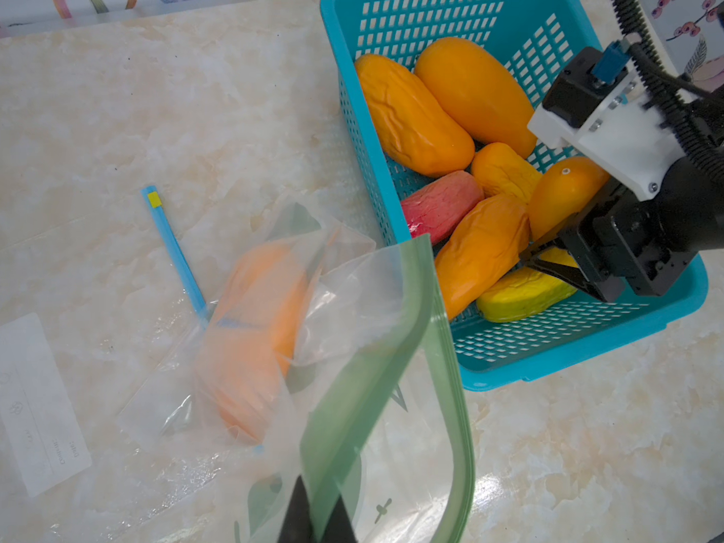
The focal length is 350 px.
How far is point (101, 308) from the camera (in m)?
0.317
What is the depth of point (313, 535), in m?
0.073
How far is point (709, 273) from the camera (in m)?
0.426
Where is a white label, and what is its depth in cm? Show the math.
Location: (16, 353)
Opposite edges: (3, 325), (61, 481)
Size in the image = sqrt((61 - 3)**2 + (481 - 325)**2) = 166 px
Actual size ~ 13.7 cm
Depth = focal length * actual size / size in the image = 350 * 13.7 / 166 = 28.9 cm
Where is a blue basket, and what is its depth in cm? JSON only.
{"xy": [535, 33], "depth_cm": 36.2}
